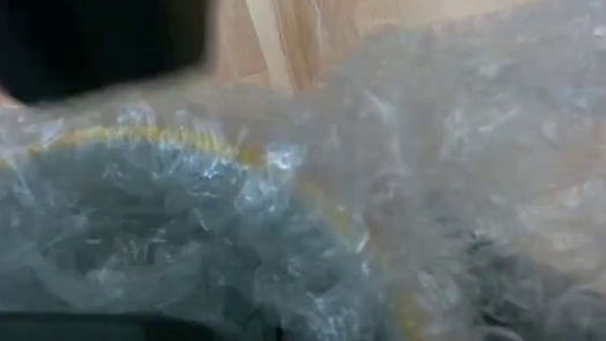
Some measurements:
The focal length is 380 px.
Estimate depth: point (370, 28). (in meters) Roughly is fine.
0.17 m
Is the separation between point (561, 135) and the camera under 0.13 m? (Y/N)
N
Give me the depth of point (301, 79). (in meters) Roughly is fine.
0.17 m
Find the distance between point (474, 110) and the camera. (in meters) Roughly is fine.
0.16 m
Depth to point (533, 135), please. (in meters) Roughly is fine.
0.16 m
